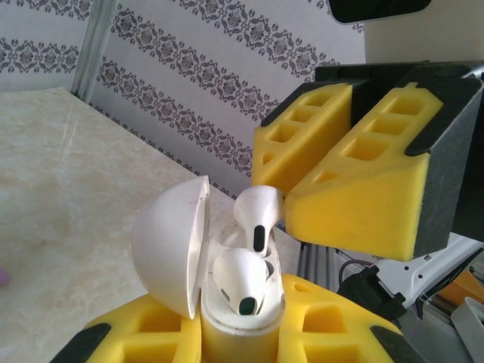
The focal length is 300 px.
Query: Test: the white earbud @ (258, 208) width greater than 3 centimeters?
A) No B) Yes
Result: A
